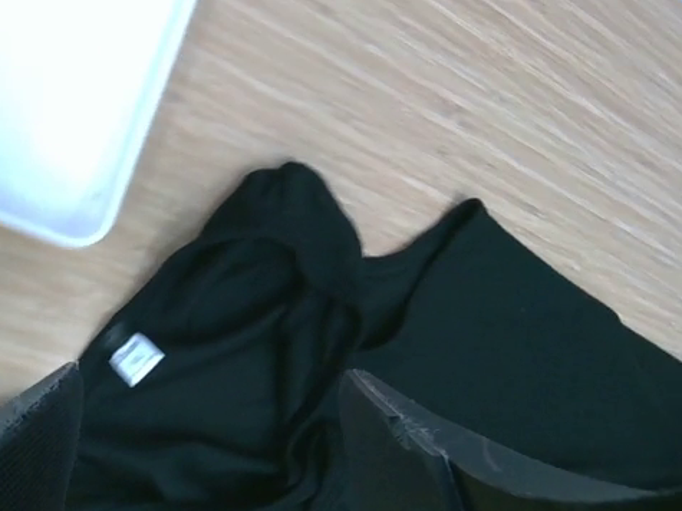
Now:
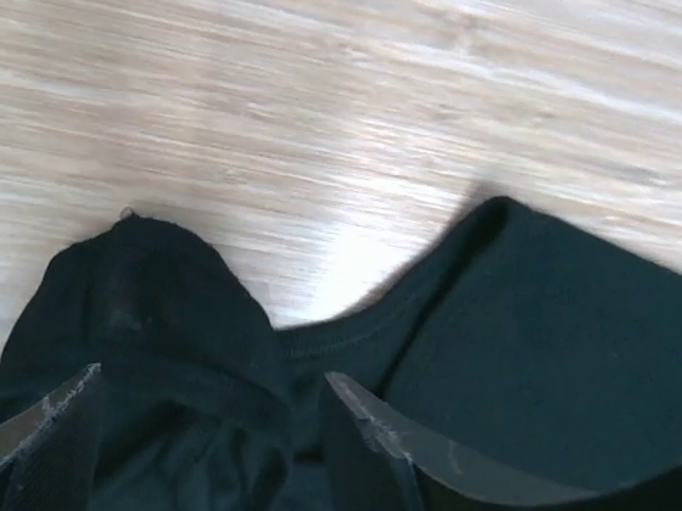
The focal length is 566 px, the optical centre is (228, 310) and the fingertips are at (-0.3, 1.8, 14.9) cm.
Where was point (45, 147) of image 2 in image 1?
[248, 114]
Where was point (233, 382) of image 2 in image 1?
[334, 272]
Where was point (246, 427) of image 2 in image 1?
[336, 305]
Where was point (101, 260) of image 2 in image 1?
[286, 179]
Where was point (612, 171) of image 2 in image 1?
[519, 203]
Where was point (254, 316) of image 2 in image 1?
[351, 233]
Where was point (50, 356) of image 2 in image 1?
[255, 219]
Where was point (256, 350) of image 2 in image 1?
[352, 252]
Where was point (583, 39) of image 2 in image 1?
[507, 131]
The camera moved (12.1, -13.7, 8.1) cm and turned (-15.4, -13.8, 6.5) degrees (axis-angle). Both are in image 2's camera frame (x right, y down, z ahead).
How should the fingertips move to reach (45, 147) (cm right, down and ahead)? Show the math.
Match in image 1: (248, 114)
Lens distortion: small
With the camera's turn undone = (248, 114) rotated by (15.4, 13.8, -6.5) degrees = (366, -101)
Shift in x = 366 - 45 = 321 px
Pixels from centre = 366 - 228 = 138 px
Depth = (focal length · move right - pixels from centre · move ahead) / shift = (566 · 12.1 - 138 · 8.1) / 321 = (6848.6 - 1117.8) / 321 = 5730.8 / 321 = 17.9 cm
Right of the camera = (x - centre x) · depth / focal length = (45 - 228) · 17.9 / 566 = -5.8 cm
Down from the camera = (y - centre y) · depth / focal length = (147 - 310) · 17.9 / 566 = -5.2 cm
From the fingertips = (right, down, depth) - fingertips = (-5.8, -5.2, 17.9) - (-0.3, 1.8, 14.9) = (-5.5, -7.0, 3.0) cm
Would closing now pinch that exact spot? no
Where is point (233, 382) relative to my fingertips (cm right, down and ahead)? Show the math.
Match in image 1: (334, 272)
Lens distortion: small
With the camera's turn undone = (334, 272) rotated by (15.4, 13.8, -6.5) degrees = (482, 80)
Shift in y = 80 - 382 = -302 px
Pixels from centre = 80 - 310 = -230 px
Depth = (focal length · move down - pixels from centre · move ahead) / shift = (566 · (-13.7) - (-230) · 8.1) / (-302) = (-7754.2 - (-1863)) / (-302) = -5891.2 / (-302) = 19.5 cm
Right of the camera = (x - centre x) · depth / focal length = (233 - 228) · 19.5 / 566 = 0.2 cm
Down from the camera = (y - centre y) · depth / focal length = (382 - 310) · 19.5 / 566 = 2.5 cm
From the fingertips = (right, down, depth) - fingertips = (0.2, 2.5, 19.5) - (-0.3, 1.8, 14.9) = (0.5, 0.7, 4.6) cm
Would closing now pinch that exact spot? no
